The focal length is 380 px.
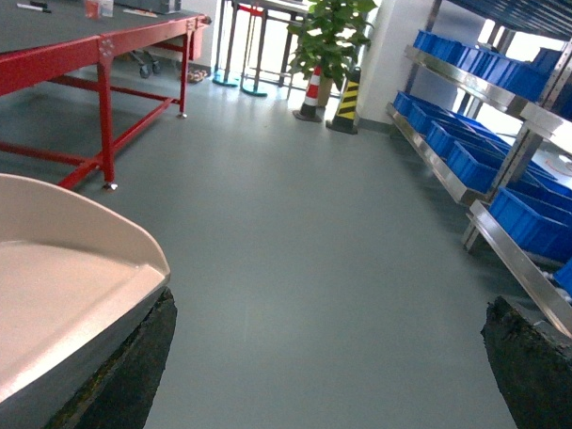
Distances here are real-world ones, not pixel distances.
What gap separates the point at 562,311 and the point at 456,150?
131.4 centimetres

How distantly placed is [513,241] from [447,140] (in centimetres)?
104.9

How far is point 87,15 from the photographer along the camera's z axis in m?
1.93

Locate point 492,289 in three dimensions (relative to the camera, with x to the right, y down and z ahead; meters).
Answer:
(1.139, 0.414, 2.042)

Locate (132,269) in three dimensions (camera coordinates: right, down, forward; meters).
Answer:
(-0.115, 0.041, 0.283)

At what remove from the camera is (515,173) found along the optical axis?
198.9 cm

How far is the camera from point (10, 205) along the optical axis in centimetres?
27.2

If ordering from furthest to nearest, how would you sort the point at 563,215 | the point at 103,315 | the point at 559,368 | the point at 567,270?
the point at 563,215, the point at 567,270, the point at 103,315, the point at 559,368

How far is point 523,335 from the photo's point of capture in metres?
0.08

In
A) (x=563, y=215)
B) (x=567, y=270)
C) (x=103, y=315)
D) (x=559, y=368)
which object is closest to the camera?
(x=559, y=368)

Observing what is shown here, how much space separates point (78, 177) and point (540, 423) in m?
2.14

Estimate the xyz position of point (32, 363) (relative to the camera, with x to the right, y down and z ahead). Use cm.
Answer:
(-13.7, 8.1, 20.5)

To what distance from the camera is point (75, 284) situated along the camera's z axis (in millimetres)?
266

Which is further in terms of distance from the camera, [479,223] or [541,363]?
[479,223]

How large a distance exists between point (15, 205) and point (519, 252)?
189.3cm

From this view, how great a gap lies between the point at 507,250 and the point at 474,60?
135.1 cm

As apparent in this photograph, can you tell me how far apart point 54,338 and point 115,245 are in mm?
82

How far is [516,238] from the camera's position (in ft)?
5.71

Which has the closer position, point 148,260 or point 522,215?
point 148,260

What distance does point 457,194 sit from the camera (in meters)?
2.28

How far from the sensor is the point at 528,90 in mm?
1966

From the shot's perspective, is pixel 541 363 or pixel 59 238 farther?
pixel 59 238

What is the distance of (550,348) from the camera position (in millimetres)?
74
